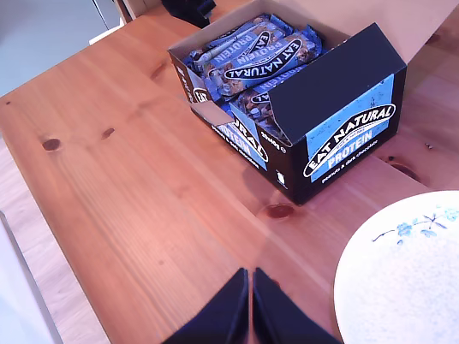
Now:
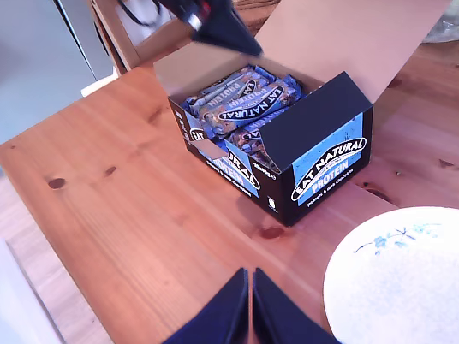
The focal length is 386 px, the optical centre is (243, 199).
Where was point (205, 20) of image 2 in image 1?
out of view
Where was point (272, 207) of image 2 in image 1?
[281, 182]
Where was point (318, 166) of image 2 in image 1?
[337, 137]
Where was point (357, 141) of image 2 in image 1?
[385, 108]
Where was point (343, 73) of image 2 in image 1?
[374, 25]
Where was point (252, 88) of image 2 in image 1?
[265, 41]
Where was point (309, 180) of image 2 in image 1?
[325, 154]
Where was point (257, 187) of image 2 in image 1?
[265, 159]
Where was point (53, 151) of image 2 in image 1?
[49, 109]
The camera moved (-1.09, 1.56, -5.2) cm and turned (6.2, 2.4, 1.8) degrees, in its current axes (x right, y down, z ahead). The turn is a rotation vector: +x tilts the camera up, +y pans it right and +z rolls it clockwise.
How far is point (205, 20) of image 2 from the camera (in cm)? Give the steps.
In image 1: out of view, so can't triangulate
Estimated depth ≈ 40.0 cm
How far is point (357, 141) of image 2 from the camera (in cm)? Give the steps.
In image 1: (385, 108)
Lens distortion: small
Without the rotation = (385, 108) rotated by (-6.2, -2.4, -1.8) degrees = (362, 148)
Disparity in y = 148 - 141 = 7 px, too small to triangulate
Estimated depth ≈ 44.1 cm
